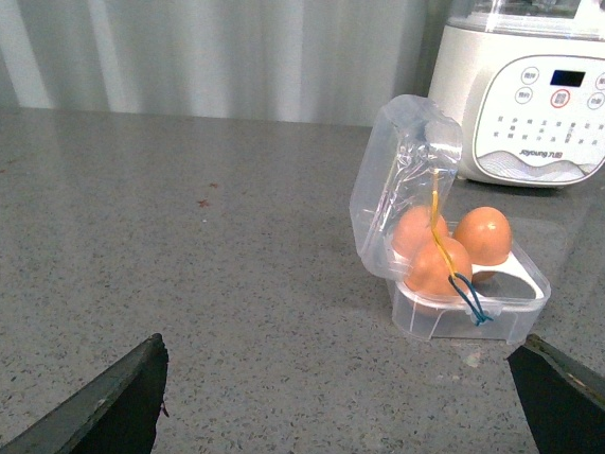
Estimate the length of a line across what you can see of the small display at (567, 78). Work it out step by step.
True size: about 3.0 cm
Endpoints: (553, 77), (582, 79)
Apparent size = sqrt((582 - 553)^2 + (79 - 77)^2) = 29 px
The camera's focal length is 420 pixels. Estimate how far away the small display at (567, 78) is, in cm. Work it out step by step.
Distance = focal length * true size / apparent size = 420 * 3.0 / 29 = 43.4 cm
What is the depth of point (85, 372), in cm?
24.0
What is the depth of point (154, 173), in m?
0.502
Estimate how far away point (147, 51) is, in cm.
66.8
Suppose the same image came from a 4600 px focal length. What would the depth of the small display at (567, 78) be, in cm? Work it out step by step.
Distance = focal length * true size / apparent size = 4600 * 3.0 / 29 = 475.9 cm
